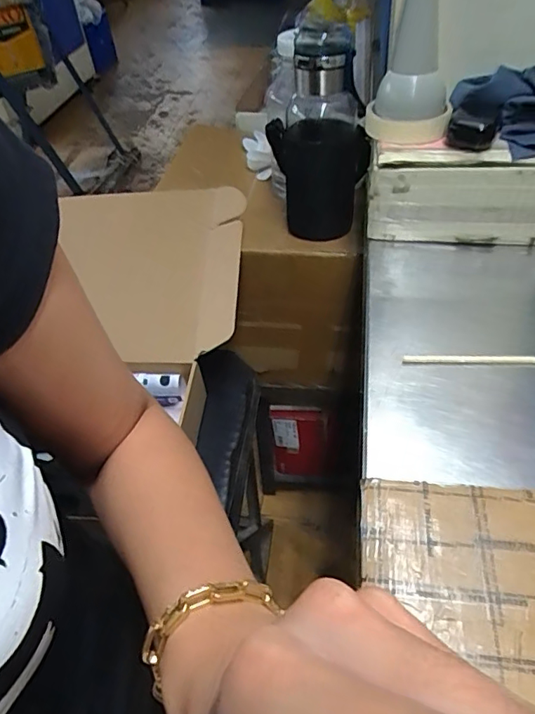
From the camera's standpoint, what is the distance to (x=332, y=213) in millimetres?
686

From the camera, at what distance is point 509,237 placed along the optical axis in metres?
0.520

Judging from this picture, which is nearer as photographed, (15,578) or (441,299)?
(15,578)

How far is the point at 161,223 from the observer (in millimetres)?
739

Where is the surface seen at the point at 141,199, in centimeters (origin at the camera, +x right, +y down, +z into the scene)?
(-18.8, -23.5, 75.5)

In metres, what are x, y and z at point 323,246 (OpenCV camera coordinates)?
(0.076, -0.152, 0.694)

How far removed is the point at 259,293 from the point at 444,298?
280mm

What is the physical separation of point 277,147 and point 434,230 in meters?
0.255

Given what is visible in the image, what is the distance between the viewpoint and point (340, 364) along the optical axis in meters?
0.836

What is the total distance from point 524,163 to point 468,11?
0.168 meters

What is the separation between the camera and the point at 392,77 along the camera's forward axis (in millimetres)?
502

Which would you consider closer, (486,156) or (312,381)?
(486,156)

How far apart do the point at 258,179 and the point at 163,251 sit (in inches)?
9.44

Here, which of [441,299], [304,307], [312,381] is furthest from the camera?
[312,381]

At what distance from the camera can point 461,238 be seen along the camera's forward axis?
53.0 centimetres

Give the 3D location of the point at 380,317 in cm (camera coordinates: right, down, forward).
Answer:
(13.9, -4.9, 62.3)

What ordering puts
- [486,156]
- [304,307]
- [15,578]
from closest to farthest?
[15,578] < [486,156] < [304,307]

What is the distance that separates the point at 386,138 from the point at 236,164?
1.378 feet

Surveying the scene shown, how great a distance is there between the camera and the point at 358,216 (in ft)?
2.461

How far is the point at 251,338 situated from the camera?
0.826m

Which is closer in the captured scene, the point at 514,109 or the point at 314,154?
the point at 514,109

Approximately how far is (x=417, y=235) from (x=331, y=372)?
0.368 metres

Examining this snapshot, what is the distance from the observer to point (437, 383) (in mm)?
407
